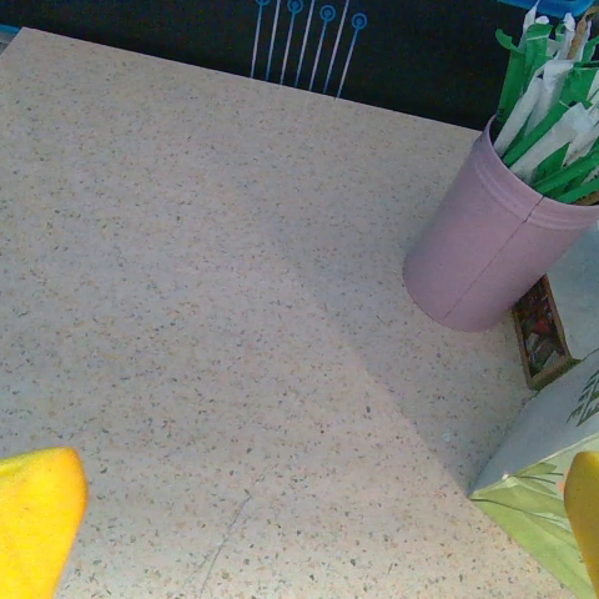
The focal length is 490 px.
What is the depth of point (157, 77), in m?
0.543
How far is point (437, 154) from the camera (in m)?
0.579
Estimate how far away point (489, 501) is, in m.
0.331
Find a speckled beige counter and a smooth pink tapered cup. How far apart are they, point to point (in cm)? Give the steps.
Speckled beige counter: at (142, 250), depth ≈ 40.4 cm
Smooth pink tapered cup: at (486, 250), depth ≈ 35.7 cm
Difference in the image plane ≈ 27.0 cm
Depth difference = 40.4 - 35.7 = 4.7 cm
Total distance = sqrt(difference in the image plane^2 + depth difference^2) = sqrt(27.0^2 + 4.7^2) = 27.4 cm
